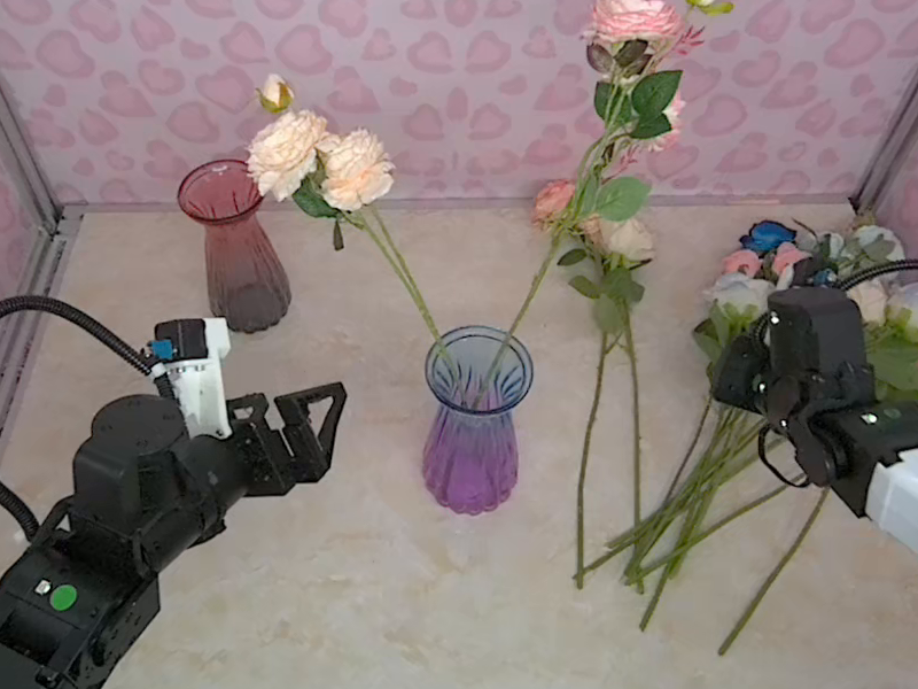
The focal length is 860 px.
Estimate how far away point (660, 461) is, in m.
0.968
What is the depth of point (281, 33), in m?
1.063
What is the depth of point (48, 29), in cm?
104.7
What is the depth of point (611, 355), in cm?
106.4
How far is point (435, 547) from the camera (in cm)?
91.2
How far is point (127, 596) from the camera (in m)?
0.527
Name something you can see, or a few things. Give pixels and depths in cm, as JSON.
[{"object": "purple blue glass vase", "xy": [482, 374], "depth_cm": 82.7}, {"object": "peach carnation flower stem", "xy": [335, 177], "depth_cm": 70.8}, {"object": "red glass vase", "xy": [247, 280], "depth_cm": 103.5}]
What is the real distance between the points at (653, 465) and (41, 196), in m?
0.907
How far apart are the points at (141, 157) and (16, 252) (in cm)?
21.8
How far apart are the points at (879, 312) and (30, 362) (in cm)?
103.8
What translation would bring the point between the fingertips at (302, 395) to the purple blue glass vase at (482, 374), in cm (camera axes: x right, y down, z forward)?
16.1, -0.7, 9.8
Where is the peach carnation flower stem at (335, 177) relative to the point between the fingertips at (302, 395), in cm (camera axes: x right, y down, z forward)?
3.0, -18.3, -2.1
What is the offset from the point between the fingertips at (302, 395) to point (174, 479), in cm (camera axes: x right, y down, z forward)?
-5.8, 2.9, -18.1
